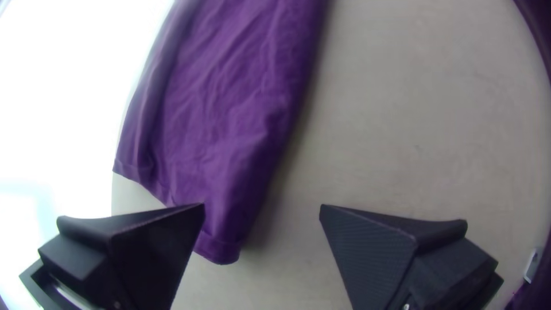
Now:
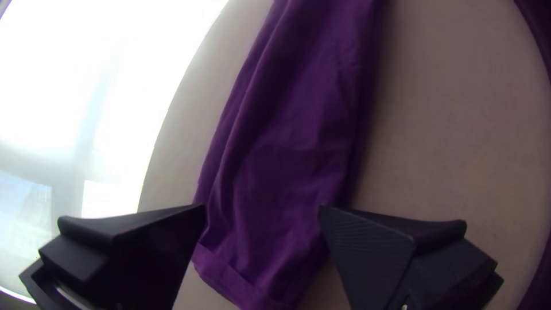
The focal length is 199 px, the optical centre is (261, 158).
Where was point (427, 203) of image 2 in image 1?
[325, 123]
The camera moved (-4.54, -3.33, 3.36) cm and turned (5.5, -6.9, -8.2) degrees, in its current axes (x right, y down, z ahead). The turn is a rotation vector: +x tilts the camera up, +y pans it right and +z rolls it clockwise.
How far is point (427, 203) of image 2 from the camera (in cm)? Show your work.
Same point in image 1: (325, 123)
Lens distortion: too large to triangulate
Depth ≈ 9.1 cm
